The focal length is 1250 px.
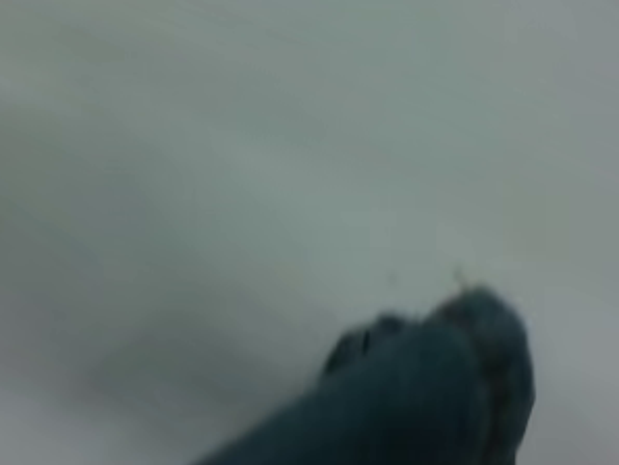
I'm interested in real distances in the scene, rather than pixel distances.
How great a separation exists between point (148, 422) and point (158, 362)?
0.052 ft

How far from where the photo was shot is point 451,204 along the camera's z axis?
0.38 meters

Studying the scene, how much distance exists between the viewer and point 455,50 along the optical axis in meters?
0.41

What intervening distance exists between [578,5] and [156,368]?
22.7cm

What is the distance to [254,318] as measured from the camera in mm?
328

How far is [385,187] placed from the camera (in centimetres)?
37.0

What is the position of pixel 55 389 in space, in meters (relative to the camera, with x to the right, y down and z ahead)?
(-0.059, 0.037, 0.294)

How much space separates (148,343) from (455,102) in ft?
0.47

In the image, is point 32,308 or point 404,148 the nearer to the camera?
point 32,308

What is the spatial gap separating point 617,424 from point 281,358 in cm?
11.0

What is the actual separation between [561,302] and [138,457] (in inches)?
5.87

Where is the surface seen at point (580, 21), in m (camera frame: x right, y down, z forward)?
(0.096, -0.075, 0.448)

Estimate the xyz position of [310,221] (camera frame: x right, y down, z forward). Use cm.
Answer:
(0.0, -0.3, 35.2)

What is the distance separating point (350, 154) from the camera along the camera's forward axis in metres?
0.37

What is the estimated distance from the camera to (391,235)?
0.36 metres

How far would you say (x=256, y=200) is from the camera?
0.35m

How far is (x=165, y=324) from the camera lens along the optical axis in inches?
12.41

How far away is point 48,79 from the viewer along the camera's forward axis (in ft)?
1.08

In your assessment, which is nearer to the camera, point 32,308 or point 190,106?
point 32,308

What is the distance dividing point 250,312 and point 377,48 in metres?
0.11

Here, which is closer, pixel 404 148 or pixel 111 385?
pixel 111 385
